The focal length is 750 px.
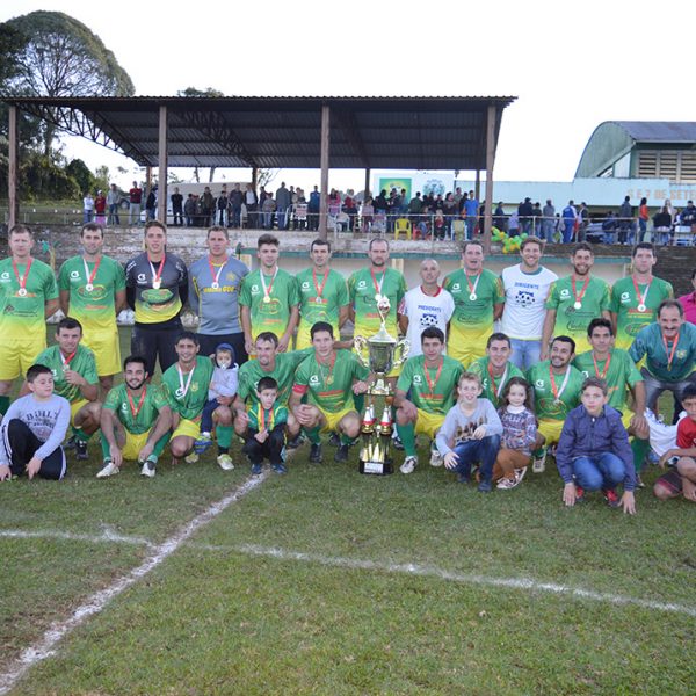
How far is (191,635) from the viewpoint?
3.33m

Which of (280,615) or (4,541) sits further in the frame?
(4,541)

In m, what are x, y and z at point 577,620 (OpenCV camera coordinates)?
(1.10, 1.30, 3.58)

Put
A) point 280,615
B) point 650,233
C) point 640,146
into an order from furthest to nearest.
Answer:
point 640,146
point 650,233
point 280,615

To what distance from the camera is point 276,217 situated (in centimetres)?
2283

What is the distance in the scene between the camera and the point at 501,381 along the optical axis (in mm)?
6352

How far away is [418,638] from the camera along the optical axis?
3.34 metres

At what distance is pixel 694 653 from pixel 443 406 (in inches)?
133

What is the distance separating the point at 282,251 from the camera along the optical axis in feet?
63.1

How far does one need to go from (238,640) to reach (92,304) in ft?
14.5

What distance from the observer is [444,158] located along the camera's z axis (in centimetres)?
2570

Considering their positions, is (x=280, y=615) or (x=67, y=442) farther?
(x=67, y=442)

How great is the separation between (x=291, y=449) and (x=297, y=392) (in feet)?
2.82

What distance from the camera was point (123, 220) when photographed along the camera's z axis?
2711cm

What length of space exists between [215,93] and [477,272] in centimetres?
5350

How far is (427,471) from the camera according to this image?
20.8ft

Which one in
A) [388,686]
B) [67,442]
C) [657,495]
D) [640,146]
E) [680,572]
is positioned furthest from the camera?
[640,146]

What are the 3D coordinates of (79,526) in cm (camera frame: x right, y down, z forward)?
(-170, 113, 474)

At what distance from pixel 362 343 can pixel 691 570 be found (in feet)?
11.0

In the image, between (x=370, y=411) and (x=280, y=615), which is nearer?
(x=280, y=615)

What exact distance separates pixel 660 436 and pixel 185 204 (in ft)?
71.1

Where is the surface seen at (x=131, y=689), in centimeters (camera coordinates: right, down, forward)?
(-84, 133, 291)

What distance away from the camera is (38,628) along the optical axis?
3395mm
